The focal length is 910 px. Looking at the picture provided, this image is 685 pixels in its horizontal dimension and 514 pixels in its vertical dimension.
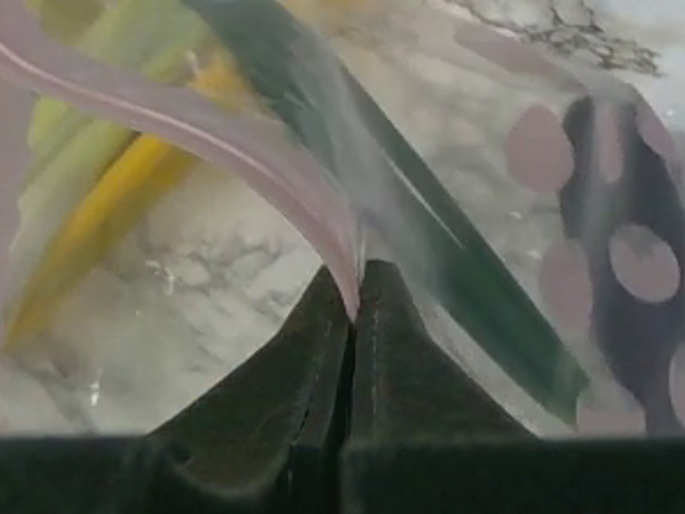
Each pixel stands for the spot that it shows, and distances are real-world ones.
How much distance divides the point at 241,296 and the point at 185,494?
1.521 feet

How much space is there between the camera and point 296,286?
0.487 m

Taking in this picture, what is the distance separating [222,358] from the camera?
20.03 inches

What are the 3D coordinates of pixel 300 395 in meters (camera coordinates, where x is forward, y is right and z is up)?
(0.091, -0.004, -0.013)

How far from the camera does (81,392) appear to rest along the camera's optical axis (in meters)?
0.555

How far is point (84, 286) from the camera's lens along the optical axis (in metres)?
0.558

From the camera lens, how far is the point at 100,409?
21.61 inches

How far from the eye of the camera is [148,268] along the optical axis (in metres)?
0.534

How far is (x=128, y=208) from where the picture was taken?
524 millimetres

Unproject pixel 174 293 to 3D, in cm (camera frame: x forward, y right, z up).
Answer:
(52.5, -9.5, -2.0)

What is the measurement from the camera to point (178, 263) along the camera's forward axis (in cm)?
52.4

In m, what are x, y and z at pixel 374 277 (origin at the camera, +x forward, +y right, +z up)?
(0.132, 0.005, -0.003)

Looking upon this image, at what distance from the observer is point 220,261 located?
51.0 cm

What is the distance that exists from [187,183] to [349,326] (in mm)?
421
